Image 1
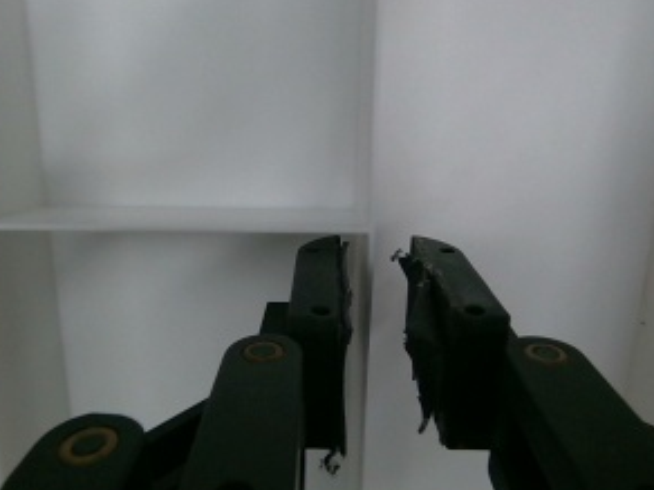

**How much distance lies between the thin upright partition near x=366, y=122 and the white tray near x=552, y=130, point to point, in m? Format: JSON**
{"value_m": 0.046}

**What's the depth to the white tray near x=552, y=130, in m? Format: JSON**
{"value_m": 0.118}

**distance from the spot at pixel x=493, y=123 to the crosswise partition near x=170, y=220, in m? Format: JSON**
{"value_m": 0.079}

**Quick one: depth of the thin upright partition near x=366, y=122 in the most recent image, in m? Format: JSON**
{"value_m": 0.116}

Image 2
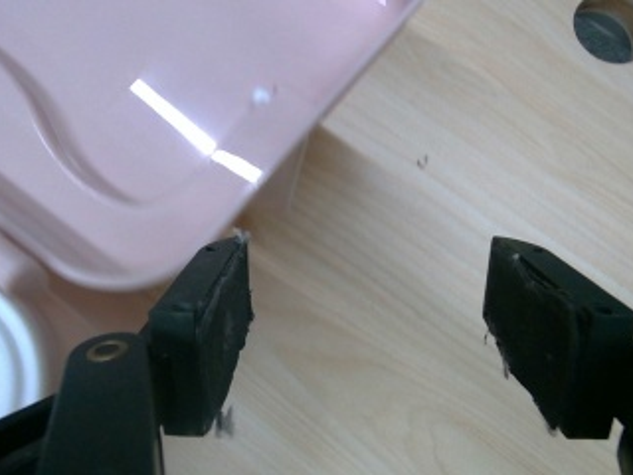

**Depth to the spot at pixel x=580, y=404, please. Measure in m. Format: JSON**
{"value_m": 0.069}

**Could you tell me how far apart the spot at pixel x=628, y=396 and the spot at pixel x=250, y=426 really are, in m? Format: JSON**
{"value_m": 0.184}

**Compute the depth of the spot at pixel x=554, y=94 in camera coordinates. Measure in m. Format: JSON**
{"value_m": 0.246}

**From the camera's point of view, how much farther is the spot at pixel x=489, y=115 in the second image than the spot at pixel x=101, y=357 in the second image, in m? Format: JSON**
{"value_m": 0.179}

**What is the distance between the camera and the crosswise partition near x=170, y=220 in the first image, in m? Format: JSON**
{"value_m": 0.111}

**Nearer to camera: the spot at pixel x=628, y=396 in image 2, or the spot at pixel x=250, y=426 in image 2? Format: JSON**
{"value": "spot at pixel x=628, y=396 in image 2"}

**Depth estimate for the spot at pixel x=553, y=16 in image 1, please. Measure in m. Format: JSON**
{"value_m": 0.112}

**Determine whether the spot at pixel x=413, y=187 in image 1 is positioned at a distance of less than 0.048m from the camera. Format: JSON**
{"value": false}

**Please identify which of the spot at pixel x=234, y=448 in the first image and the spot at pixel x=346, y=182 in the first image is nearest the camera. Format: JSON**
{"value": "spot at pixel x=234, y=448 in the first image"}

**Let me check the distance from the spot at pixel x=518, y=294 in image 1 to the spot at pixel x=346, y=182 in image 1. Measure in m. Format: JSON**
{"value_m": 0.054}

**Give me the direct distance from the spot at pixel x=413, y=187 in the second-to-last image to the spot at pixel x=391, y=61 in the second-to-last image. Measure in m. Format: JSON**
{"value_m": 0.030}

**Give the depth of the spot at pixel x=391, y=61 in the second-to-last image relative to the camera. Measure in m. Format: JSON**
{"value_m": 0.114}

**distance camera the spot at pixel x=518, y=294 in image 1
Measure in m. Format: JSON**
{"value_m": 0.127}

